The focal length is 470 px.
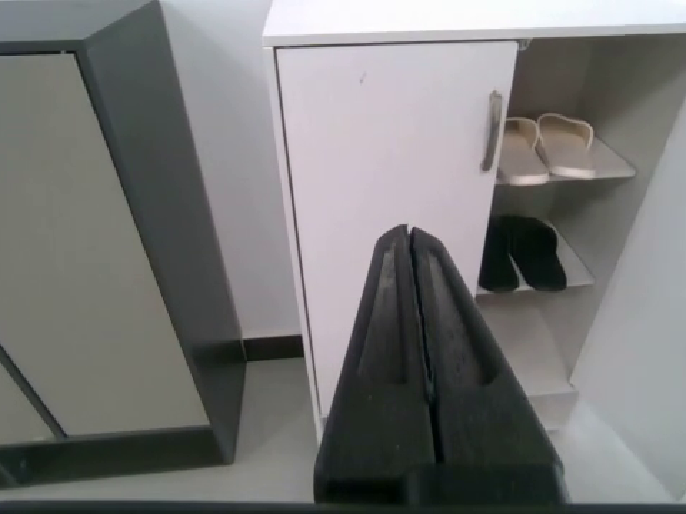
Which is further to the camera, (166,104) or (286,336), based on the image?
(286,336)

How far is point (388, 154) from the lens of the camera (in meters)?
0.535

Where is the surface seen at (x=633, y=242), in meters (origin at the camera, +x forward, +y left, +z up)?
(0.658, -0.414, 0.022)

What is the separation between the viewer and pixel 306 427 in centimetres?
98.8

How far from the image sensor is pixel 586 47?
74.6 centimetres

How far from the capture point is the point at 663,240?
2.018ft

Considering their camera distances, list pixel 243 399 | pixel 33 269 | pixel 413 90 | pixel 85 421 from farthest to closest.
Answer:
pixel 243 399
pixel 85 421
pixel 33 269
pixel 413 90

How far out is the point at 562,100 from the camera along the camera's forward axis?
2.621 ft

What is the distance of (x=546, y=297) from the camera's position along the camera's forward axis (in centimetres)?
96.8

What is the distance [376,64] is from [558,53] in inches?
17.33

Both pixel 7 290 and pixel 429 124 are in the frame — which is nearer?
pixel 429 124

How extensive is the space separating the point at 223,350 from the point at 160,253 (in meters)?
0.342

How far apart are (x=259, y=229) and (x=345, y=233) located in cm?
35.8

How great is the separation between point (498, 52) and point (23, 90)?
46.5 centimetres

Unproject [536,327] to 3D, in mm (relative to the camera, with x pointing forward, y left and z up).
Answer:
(978, -404, -148)

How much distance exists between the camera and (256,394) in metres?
1.046

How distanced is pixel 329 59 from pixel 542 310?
2.465ft

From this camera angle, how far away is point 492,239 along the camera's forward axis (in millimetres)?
846

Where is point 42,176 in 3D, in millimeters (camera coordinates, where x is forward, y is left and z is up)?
(535, 325, 87)

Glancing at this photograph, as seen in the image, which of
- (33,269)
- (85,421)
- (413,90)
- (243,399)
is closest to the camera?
(413,90)

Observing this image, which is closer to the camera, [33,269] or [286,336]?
[33,269]

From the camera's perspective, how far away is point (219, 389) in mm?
865

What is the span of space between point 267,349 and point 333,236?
0.587 m
